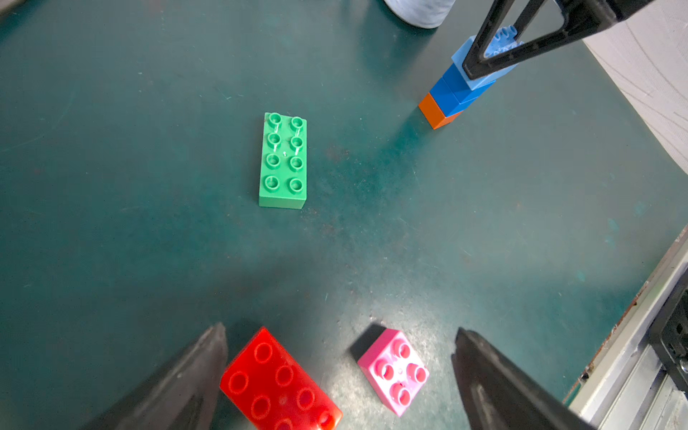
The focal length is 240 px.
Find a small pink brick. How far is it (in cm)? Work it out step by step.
Location: (395, 368)
Endpoints: (372, 386), (417, 356)
Span in the image = sqrt((417 - 372)**2 + (386 - 356)**2) = 54 px
Physical span ~ 3.3 cm
Distance from the camera = focal length * physical span / span in the image = 240 * 3.3 / 54 = 14.7 cm
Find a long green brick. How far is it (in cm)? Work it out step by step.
Location: (283, 161)
Endpoints: (282, 208), (288, 115)
Span in the image = sqrt((288 - 282)**2 + (208 - 115)**2) = 93 px
Physical span ~ 6.6 cm
Distance from the camera = focal length * physical span / span in the image = 240 * 6.6 / 93 = 17.0 cm
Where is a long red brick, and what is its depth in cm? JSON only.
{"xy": [278, 387], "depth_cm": 12.5}
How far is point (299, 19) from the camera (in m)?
0.24
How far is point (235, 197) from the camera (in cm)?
16.9
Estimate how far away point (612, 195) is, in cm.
32.0
